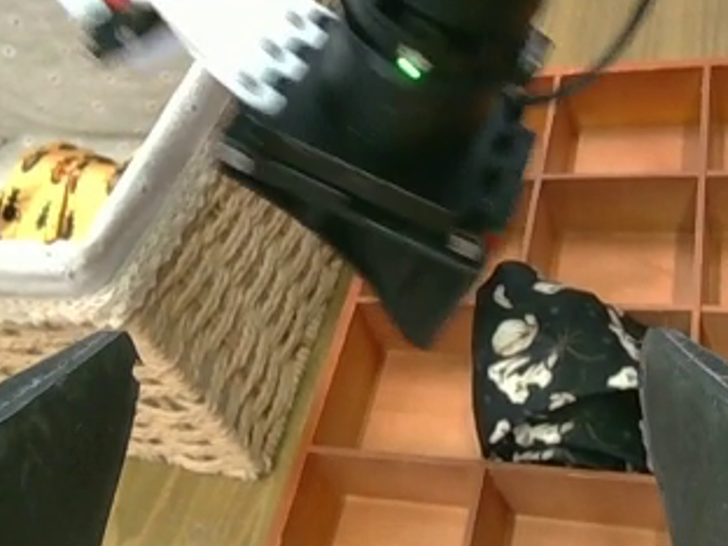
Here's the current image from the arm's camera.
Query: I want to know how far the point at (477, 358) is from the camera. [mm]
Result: Estimated at 380 millimetres.
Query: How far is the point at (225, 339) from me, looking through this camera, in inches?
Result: The point at (225, 339) sits about 17.4 inches away.
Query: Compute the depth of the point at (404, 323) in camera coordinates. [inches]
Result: About 14.2 inches from the camera.
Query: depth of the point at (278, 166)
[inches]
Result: I'd estimate 11.7 inches.
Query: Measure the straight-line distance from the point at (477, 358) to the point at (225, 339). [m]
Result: About 0.129 metres apart.
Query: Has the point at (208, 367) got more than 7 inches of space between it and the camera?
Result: yes
